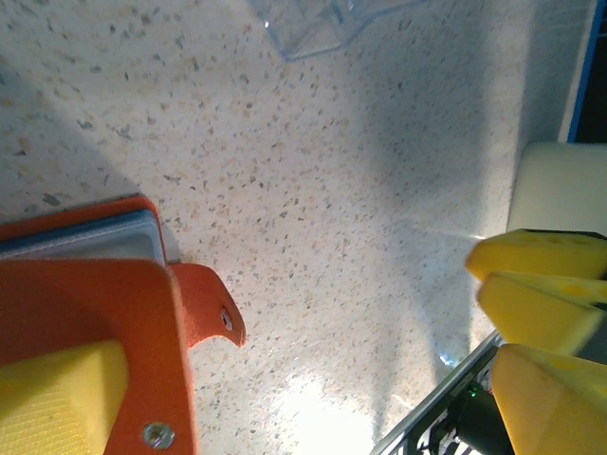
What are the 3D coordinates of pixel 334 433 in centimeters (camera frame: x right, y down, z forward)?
(2.2, 15.0, 26.6)

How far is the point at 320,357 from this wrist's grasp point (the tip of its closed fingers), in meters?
0.15

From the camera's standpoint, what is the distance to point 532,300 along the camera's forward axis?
133 millimetres

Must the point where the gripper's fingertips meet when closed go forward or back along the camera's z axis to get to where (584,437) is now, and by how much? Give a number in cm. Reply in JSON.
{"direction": "back", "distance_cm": 2.8}

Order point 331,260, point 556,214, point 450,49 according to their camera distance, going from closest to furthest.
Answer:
1. point 331,260
2. point 450,49
3. point 556,214

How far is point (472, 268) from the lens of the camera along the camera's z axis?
18.2 cm

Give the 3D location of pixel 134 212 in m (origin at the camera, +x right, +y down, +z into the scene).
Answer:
(-0.061, -0.005, 0.132)

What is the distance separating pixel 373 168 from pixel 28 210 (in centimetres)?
17.1

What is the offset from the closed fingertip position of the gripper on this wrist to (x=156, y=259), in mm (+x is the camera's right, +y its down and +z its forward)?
(-57, -22, 47)

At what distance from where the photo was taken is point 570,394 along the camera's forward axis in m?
0.07

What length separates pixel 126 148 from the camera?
0.13m

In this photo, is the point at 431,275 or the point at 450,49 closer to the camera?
the point at 450,49

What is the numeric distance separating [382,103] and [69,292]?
18.6 centimetres

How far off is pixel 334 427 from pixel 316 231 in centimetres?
15.6

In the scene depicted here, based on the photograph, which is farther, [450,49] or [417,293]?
[417,293]

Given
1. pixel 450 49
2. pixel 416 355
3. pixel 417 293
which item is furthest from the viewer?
pixel 416 355

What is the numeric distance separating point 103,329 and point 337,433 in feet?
0.77

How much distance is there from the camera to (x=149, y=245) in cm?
13.5

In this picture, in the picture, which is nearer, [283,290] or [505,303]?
[505,303]

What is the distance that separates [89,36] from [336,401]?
0.25m

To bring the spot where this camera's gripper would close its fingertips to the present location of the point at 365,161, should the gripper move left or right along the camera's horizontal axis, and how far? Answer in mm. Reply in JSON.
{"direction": "right", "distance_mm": 35}

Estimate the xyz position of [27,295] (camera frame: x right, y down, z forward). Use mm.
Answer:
(-64, 16, 84)

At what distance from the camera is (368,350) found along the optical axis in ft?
0.89

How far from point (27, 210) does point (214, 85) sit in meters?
0.08

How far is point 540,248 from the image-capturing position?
0.17 m

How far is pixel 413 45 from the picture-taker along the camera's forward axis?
0.22 meters

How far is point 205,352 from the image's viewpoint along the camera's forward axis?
172 mm
